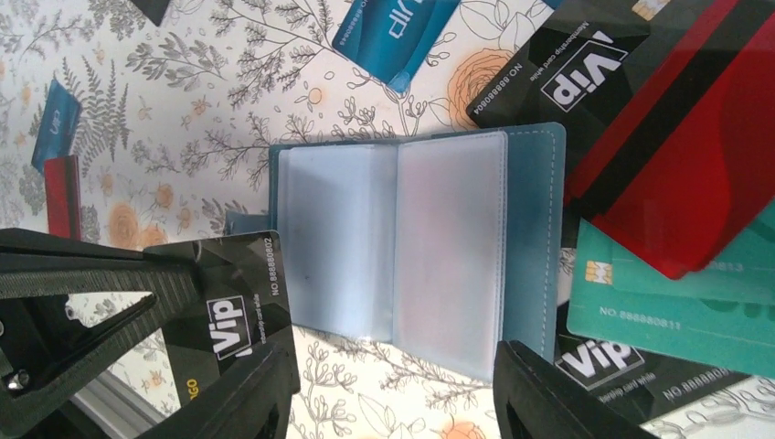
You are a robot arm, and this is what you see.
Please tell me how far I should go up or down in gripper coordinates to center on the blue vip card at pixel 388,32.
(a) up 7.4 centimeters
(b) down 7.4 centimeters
a

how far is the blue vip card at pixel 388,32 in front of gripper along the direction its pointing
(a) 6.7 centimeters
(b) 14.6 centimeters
b

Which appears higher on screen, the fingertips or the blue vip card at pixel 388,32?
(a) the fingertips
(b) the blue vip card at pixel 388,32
b

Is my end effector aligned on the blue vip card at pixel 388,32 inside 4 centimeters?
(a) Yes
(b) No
b

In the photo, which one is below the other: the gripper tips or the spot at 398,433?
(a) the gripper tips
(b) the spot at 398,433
b

